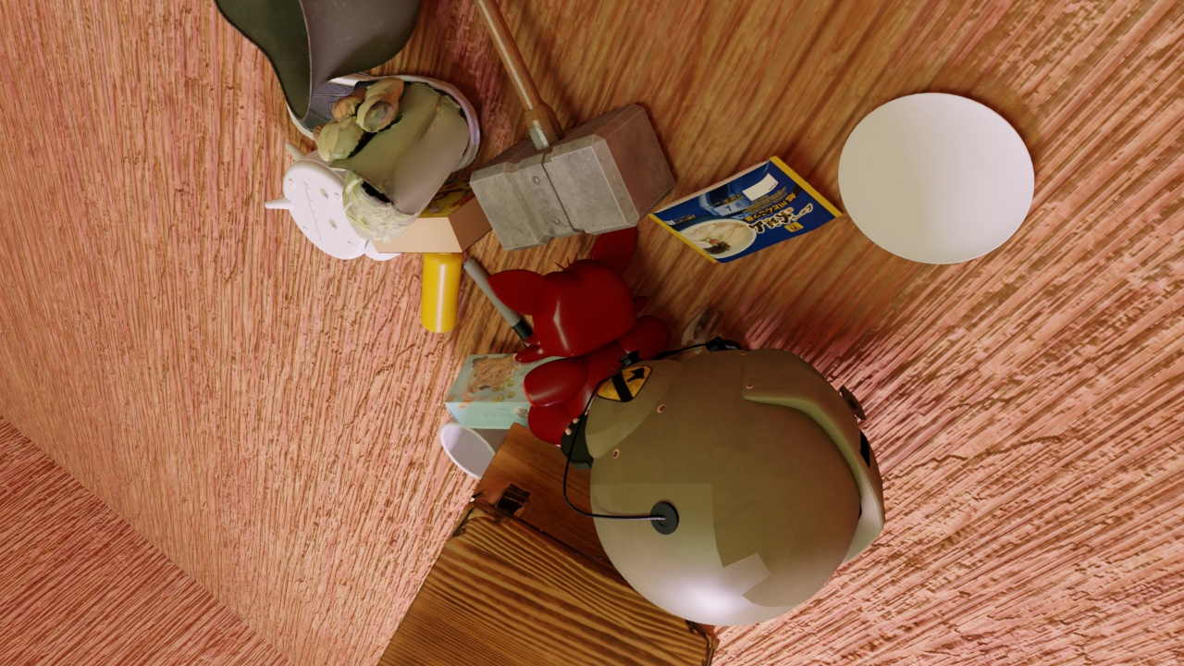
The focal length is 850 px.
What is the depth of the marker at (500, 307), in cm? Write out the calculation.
Opposite edges: (466, 259), (528, 337)
True span across the view ~ 11.4 cm
Apparent span = sqrt((528 - 466)**2 + (337 - 259)**2) = 100 px
Depth = focal length * true span / apparent span = 850 * 11.4 / 100 = 96.9 cm
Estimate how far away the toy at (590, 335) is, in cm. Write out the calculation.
Opposite edges: (502, 270), (560, 443)
True span across the view ~ 17.5 cm
Apparent span = sqrt((560 - 502)**2 + (443 - 270)**2) = 182 px
Depth = focal length * true span / apparent span = 850 * 17.5 / 182 = 81.7 cm
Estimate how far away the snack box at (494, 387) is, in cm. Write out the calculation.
Opposite edges: (444, 405), (558, 358)
True span across the view ~ 13.8 cm
Apparent span = sqrt((558 - 444)**2 + (405 - 358)**2) = 123 px
Depth = focal length * true span / apparent span = 850 * 13.8 / 123 = 95.4 cm
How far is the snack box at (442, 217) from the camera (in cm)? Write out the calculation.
Opposite edges: (379, 252), (468, 178)
True span across the view ~ 11.9 cm
Apparent span = sqrt((468 - 379)**2 + (252 - 178)**2) = 116 px
Depth = focal length * true span / apparent span = 850 * 11.9 / 116 = 87.2 cm
